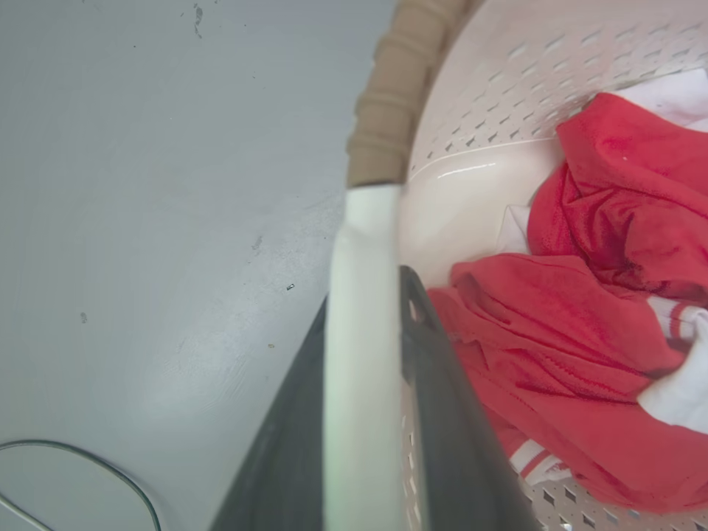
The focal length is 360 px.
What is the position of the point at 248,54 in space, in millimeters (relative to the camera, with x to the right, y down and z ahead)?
(-134, -271, 464)

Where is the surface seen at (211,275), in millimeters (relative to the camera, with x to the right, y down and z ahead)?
(-185, 13, 492)

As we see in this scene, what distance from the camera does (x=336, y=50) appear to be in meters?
0.46

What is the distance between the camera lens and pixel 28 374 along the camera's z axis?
383 mm

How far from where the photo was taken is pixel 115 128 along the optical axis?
18.95 inches

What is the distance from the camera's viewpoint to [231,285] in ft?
1.61

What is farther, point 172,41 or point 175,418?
point 172,41

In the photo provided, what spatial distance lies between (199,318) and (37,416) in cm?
18.2

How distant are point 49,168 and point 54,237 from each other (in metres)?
0.09

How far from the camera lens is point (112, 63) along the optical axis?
473 mm

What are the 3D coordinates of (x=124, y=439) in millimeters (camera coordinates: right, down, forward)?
(-214, 163, 355)

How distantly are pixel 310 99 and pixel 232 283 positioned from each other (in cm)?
26.1

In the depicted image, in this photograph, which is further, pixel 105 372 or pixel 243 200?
pixel 243 200

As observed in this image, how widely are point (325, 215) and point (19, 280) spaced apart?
0.42m

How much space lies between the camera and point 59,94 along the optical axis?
0.48 meters

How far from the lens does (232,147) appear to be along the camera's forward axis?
47.6 cm

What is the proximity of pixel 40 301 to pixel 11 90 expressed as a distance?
28.1 cm

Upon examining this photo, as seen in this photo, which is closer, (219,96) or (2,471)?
(2,471)

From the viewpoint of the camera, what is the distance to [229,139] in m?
0.48

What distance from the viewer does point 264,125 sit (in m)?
0.47

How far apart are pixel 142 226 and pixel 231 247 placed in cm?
11.8
